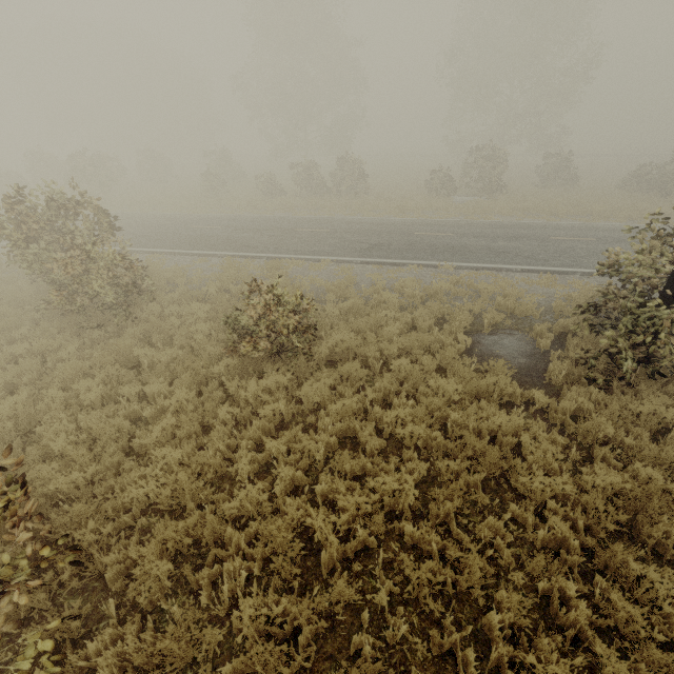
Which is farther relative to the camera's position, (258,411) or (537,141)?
(537,141)

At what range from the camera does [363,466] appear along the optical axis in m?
5.39

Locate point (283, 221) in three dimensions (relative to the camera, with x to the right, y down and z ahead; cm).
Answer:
(-293, -636, 1859)

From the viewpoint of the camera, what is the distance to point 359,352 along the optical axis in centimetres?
764

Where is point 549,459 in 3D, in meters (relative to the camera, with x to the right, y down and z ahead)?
(3.33, 1.92, 5.28)

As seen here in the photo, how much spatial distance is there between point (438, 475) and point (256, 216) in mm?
18688

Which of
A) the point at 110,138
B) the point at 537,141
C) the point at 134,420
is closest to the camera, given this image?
the point at 134,420

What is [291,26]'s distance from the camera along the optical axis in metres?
33.1

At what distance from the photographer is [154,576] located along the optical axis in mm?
3982

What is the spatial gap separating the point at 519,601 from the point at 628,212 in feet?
75.5

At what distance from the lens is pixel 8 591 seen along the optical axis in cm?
331

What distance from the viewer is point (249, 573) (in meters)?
4.28

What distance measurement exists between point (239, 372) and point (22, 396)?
4050mm

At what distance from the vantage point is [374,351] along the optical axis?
7.76 meters

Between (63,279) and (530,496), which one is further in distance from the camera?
(63,279)

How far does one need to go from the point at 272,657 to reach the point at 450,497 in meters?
2.84

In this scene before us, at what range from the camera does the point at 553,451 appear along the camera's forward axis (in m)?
5.32

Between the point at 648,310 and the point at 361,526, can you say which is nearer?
the point at 361,526

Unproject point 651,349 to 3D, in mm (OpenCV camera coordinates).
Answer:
(5447, 210, 5840)

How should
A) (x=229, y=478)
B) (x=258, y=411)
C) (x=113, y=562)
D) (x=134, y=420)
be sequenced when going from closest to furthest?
1. (x=113, y=562)
2. (x=229, y=478)
3. (x=258, y=411)
4. (x=134, y=420)

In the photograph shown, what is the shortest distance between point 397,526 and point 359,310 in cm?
599
